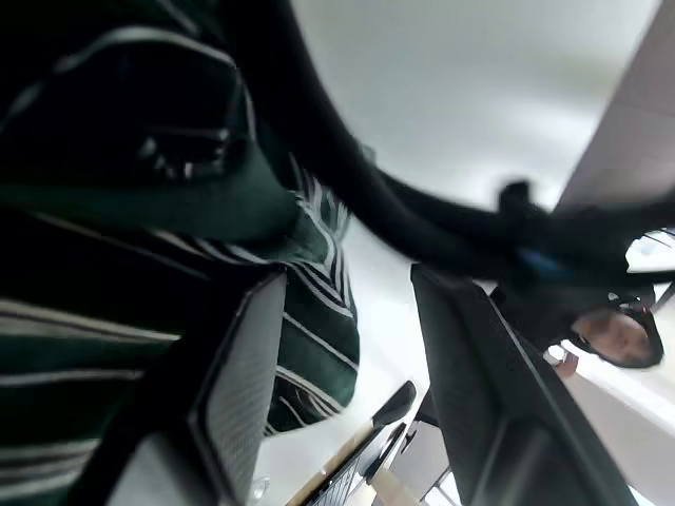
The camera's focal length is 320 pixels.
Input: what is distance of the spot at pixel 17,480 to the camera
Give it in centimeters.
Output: 9 cm
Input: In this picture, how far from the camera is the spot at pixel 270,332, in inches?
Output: 3 in
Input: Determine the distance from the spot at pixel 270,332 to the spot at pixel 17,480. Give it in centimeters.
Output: 9 cm
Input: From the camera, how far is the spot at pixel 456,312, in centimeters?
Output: 7 cm
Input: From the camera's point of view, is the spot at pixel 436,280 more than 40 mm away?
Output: yes
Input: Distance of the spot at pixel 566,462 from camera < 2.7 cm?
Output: no
